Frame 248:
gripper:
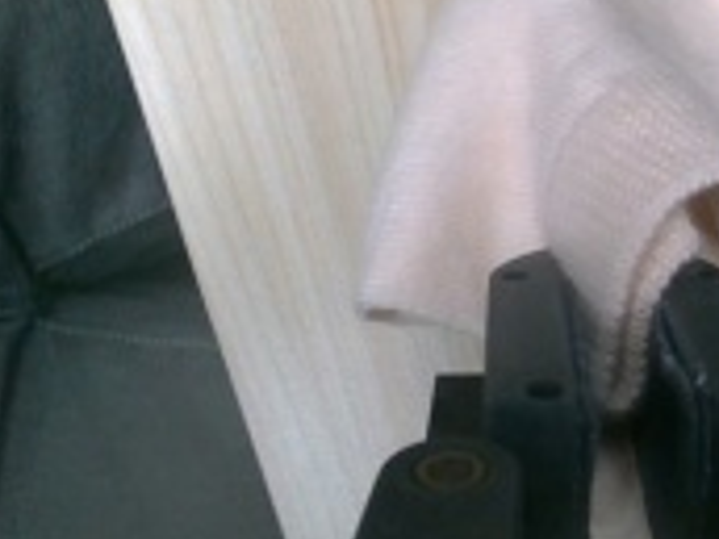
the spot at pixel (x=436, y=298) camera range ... 0.132m
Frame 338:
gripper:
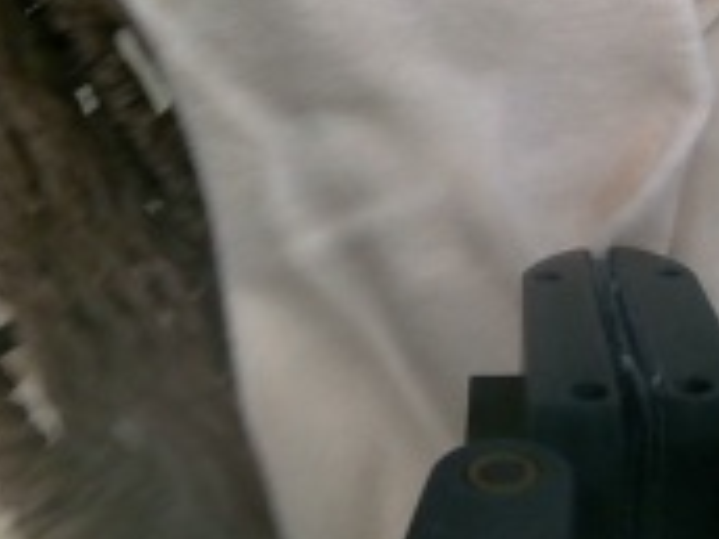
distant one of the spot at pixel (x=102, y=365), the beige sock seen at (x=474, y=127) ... The spot at pixel (x=102, y=365)
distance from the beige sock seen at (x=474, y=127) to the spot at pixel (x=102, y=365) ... 0.056m
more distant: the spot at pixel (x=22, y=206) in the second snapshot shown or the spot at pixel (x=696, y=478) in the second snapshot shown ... The spot at pixel (x=22, y=206) in the second snapshot shown
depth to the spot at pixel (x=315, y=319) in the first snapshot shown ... 0.205m
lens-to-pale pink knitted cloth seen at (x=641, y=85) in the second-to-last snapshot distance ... 0.100m
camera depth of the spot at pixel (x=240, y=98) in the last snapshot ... 0.103m
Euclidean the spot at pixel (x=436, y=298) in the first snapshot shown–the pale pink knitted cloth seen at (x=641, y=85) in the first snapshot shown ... 0.046m
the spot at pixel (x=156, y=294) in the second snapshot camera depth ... 0.113m
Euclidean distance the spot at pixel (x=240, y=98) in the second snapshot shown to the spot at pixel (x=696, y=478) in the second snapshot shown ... 0.062m
